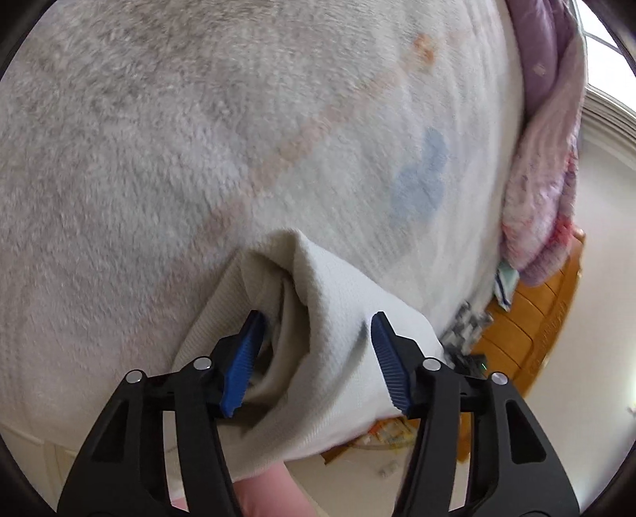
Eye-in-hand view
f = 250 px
Looking at this photo, what's the depth of the surface at <501, 318>?
=> about 1066 millimetres
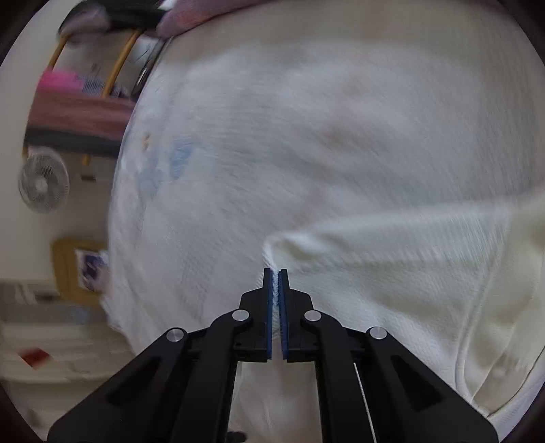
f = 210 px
Looking at this photo, what's the depth of the surface at <160, 174>?
=> about 259 millimetres
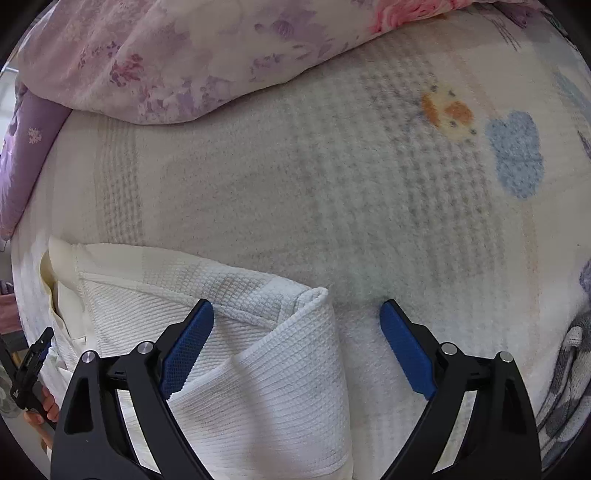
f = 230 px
Looking at this photo, what's the depth of the surface at <404, 287>?
=> about 91 millimetres
